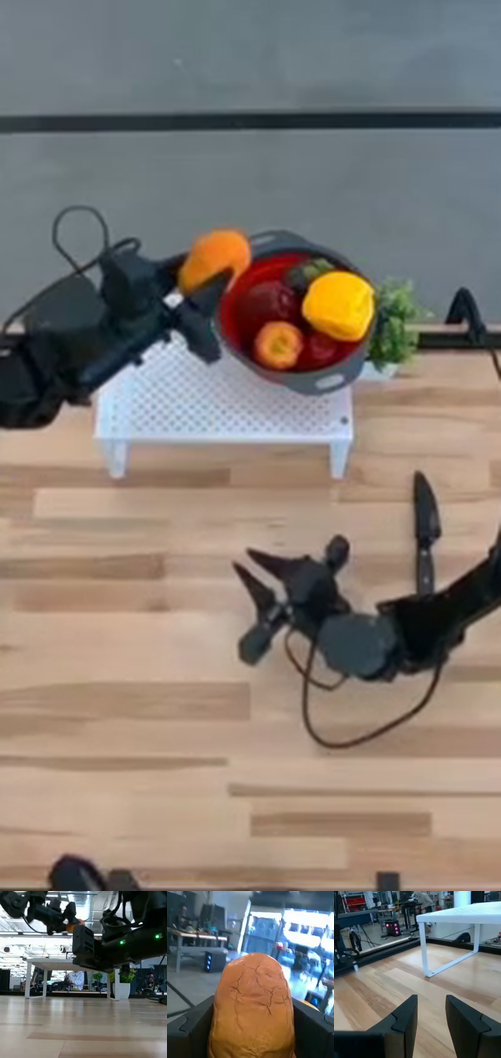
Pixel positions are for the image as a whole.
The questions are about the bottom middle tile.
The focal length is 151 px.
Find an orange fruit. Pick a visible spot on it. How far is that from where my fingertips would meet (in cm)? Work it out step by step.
Where the fingertips would meet: pixel (251, 1002), depth ≈ 11.0 cm
Orange fruit: pixel (251, 1006), depth ≈ 7.5 cm
Forward = object depth - fingertip depth = 7.5 - 11.0 = -3.5 cm
Right of the fingertips ≈ -0.3 cm
Down from the fingertips ≈ -0.4 cm
Total distance = √(forward² + right² + down²) = √((-3.5)² + (-0.3)² + (-0.4)²) = 3.5 cm
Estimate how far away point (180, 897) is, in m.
3.749
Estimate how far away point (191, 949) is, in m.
3.165
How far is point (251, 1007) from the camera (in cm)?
7.5
